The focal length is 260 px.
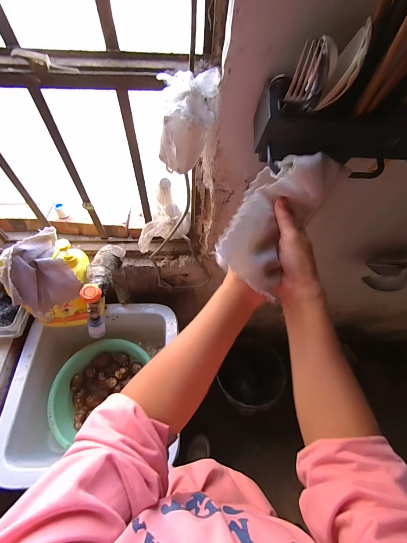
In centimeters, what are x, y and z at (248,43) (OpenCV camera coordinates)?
(5.4, -27.2, 30.9)

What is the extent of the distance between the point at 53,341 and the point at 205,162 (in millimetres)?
727

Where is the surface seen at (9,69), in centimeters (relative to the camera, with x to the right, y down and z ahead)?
(-26.6, -27.6, 35.4)

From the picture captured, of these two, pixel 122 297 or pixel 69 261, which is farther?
pixel 122 297

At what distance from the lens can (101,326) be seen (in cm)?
66.2

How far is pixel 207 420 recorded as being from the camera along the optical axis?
1406mm

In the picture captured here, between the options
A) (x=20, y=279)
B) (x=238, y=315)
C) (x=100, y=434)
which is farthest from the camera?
(x=20, y=279)

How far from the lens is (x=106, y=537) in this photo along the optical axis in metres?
0.191

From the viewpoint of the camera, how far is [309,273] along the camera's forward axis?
331 mm

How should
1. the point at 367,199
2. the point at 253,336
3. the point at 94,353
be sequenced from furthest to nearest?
the point at 253,336, the point at 94,353, the point at 367,199

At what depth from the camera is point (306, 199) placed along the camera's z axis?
1.117 feet

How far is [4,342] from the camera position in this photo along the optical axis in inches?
29.48

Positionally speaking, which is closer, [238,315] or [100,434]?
[100,434]

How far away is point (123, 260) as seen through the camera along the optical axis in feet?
2.535

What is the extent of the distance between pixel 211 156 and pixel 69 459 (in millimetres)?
453

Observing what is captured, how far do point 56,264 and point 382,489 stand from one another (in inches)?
26.18

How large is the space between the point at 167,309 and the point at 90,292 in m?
0.343

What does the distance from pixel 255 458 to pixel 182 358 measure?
1.364 m

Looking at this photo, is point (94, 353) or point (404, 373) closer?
point (94, 353)

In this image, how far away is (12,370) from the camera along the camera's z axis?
74.3cm

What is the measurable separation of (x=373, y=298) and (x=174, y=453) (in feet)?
3.226

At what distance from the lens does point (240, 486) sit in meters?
0.433

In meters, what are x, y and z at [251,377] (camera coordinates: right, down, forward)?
(0.242, 0.529, 1.291)
